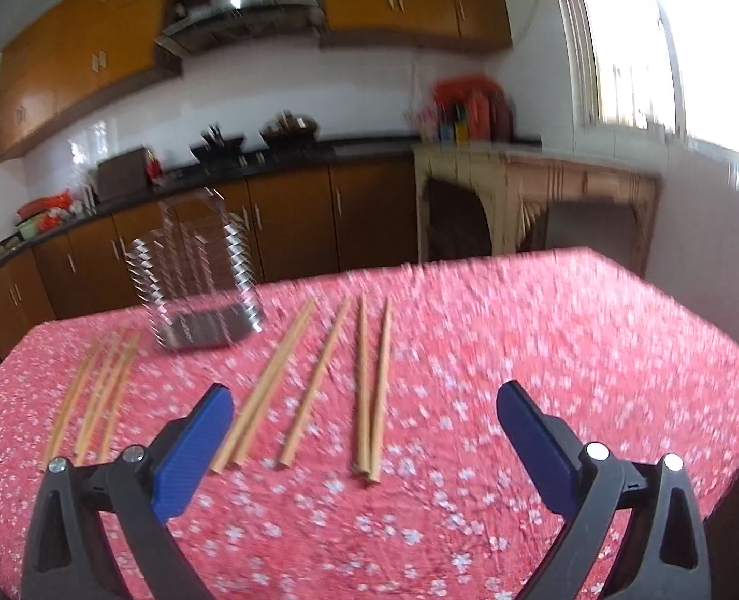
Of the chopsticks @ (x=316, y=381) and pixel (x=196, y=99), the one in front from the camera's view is the chopsticks @ (x=316, y=381).
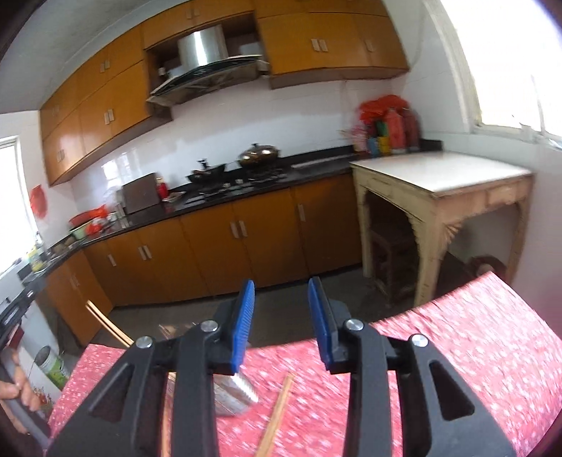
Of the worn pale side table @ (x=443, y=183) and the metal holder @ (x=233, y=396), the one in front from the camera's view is the metal holder.
